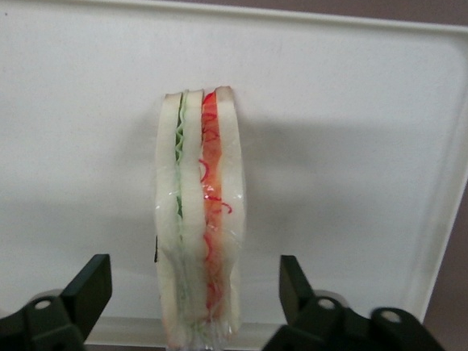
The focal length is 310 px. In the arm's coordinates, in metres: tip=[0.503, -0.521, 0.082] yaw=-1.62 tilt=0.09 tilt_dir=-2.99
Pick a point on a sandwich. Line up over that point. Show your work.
Sandwich: pixel (200, 215)
Where the gripper would land: (197, 261)
Gap right in the picture ≈ 0.003 m
Gap up in the picture ≈ 0.029 m
Picture right, in the arm's axes = (cos(yaw), sin(yaw)) = (cos(-1.62), sin(-1.62)) = (-0.049, -0.999)
Picture up, in the arm's axes = (-sin(yaw), cos(yaw)) = (0.999, -0.049)
Move = gap right * picture right + gap up * picture up = 0.003 * (-0.049, -0.999) + 0.029 * (0.999, -0.049) = (0.029, -0.004) m
Target = tip + move = (0.503, -0.521) + (0.029, -0.004) = (0.532, -0.525) m
Length of the move = sqrt(0.029^2 + (-0.004)^2) = 0.029 m
Lined up to begin with (within 0.02 m)? 0.029 >= 0.02, so no
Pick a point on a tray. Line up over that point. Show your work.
Tray: pixel (348, 109)
Where the gripper would land: (197, 261)
Gap right in the picture ≈ 0.104 m
Gap up in the picture ≈ 0.070 m
Picture right, in the arm's axes = (cos(yaw), sin(yaw)) = (cos(-1.62), sin(-1.62)) = (-0.049, -0.999)
Picture up, in the arm's axes = (-sin(yaw), cos(yaw)) = (0.999, -0.049)
Move = gap right * picture right + gap up * picture up = 0.104 * (-0.049, -0.999) + 0.070 * (0.999, -0.049) = (0.065, -0.107) m
Target = tip + move = (0.503, -0.521) + (0.065, -0.107) = (0.568, -0.628) m
Length of the move = sqrt(0.065^2 + (-0.107)^2) = 0.125 m
Lined up to begin with (within 0.02 m)? 0.125 >= 0.02, so no
